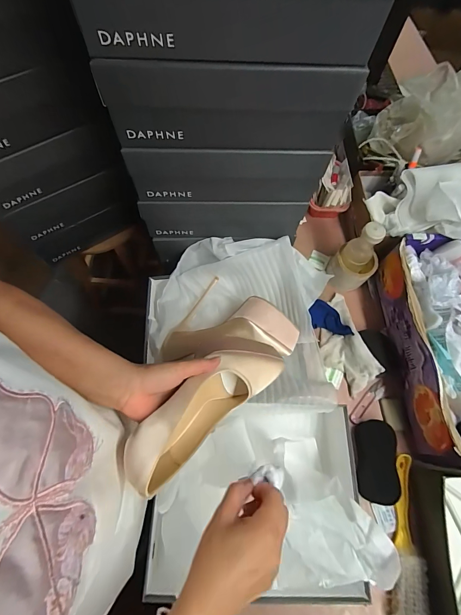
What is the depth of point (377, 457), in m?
0.537
